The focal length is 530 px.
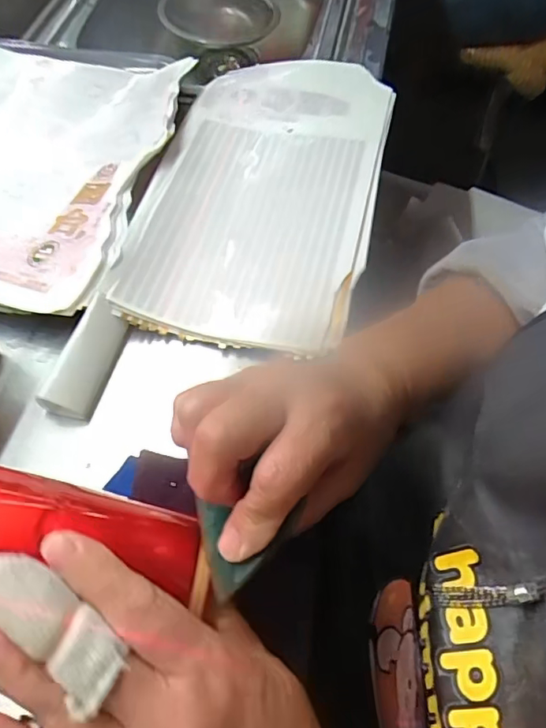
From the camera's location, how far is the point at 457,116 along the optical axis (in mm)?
1194

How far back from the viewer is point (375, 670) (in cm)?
33.9

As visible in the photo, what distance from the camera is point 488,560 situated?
0.219 m

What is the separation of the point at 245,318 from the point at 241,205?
12.0 centimetres

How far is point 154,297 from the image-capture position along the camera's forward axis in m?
0.412

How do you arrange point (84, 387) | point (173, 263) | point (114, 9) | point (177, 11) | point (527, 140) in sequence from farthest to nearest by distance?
1. point (527, 140)
2. point (177, 11)
3. point (114, 9)
4. point (173, 263)
5. point (84, 387)

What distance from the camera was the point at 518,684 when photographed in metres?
0.193

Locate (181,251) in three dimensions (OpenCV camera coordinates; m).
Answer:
(-0.076, -0.094, 0.436)

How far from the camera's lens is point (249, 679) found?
19.8 centimetres

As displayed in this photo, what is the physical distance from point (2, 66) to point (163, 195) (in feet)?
1.000

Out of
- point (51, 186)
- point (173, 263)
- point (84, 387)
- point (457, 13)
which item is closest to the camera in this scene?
point (84, 387)

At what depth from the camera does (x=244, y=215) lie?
1.506 feet

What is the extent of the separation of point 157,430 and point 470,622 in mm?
289

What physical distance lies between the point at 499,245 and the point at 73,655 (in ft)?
1.091

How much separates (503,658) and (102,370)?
30.2 centimetres

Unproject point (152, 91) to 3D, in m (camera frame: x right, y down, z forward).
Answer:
(-0.123, -0.278, 0.530)

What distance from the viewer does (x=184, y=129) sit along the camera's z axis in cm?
51.7

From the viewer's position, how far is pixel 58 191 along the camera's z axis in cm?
48.1

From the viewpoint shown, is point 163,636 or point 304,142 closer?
point 163,636

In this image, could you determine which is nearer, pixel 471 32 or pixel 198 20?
pixel 198 20

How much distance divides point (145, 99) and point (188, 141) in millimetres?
73

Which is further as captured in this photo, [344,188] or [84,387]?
[344,188]

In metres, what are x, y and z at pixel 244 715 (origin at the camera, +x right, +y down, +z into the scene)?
(-0.010, 0.125, 0.190)
